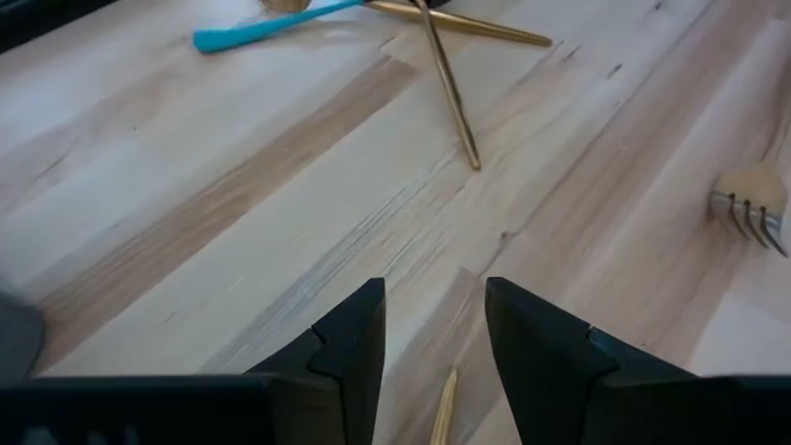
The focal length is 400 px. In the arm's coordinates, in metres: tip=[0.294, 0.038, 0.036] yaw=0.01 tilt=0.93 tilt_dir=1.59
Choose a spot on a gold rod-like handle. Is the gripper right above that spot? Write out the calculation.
Gold rod-like handle: pixel (449, 87)
Going straight down, the gripper lands at: (429, 348)
Error right in the image ≈ 0.017 m
Error up in the image ≈ 0.146 m
Image right, in the arm's axes = (cos(yaw), sin(yaw)) = (cos(0.01), sin(0.01)) = (1.000, 0.010)
Image up, in the arm's axes = (-sin(yaw), cos(yaw)) = (-0.010, 1.000)
Move = error right × image right + error up × image up = 0.017 × (1.000, 0.010) + 0.146 × (-0.010, 1.000) = (0.016, 0.146) m
Target = tip + move = (0.294, 0.038) + (0.016, 0.146) = (0.310, 0.184) m
Length of the move = √(0.016² + 0.146²) = 0.147 m
Lined up (within 0.02 m)? 0.147 ≥ 0.02, so no
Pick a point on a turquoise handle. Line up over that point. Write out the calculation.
Turquoise handle: pixel (267, 25)
Going straight down, the gripper lands at: (429, 348)
Error right in the image ≈ -0.096 m
Error up in the image ≈ 0.207 m
Image right, in the arm's axes = (cos(yaw), sin(yaw)) = (cos(0.01), sin(0.01)) = (1.000, 0.010)
Image up, in the arm's axes = (-sin(yaw), cos(yaw)) = (-0.010, 1.000)
Move = error right × image right + error up × image up = -0.096 × (1.000, 0.010) + 0.207 × (-0.010, 1.000) = (-0.098, 0.206) m
Target = tip + move = (0.294, 0.038) + (-0.098, 0.206) = (0.196, 0.244) m
Length of the move = √((-0.098)² + 0.206²) = 0.228 m
Lined up before moving (within 0.02 m)? 0.228 ≥ 0.02, so no
